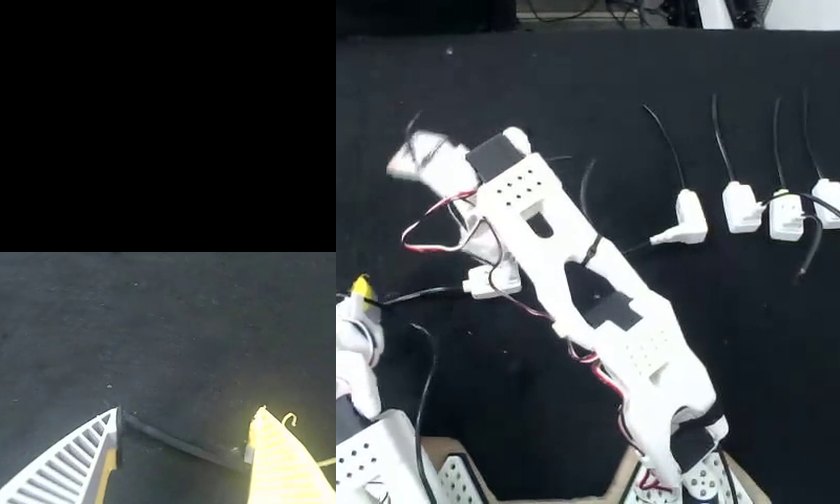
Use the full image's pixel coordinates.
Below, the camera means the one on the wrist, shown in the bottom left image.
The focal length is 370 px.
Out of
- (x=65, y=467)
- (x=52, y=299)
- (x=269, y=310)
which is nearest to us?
(x=65, y=467)

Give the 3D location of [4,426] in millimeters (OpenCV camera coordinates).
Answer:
(-77, 23, 172)

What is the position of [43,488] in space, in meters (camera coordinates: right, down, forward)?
(-0.030, 0.027, 0.090)

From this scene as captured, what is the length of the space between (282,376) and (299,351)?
2.0cm

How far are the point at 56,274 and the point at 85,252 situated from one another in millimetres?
22

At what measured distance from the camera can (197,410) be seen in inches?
7.56

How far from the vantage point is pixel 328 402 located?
20.6 cm

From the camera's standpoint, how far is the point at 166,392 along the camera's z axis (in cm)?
19.2

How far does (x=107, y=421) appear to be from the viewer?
0.396 ft

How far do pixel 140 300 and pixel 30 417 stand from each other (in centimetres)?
8.6

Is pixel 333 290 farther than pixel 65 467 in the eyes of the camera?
Yes

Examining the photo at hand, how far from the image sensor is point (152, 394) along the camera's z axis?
191mm

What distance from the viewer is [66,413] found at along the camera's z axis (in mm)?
179

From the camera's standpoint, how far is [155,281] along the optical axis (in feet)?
0.70

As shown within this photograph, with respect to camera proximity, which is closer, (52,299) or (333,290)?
(52,299)

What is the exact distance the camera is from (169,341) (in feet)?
0.67

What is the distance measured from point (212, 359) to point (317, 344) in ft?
0.21
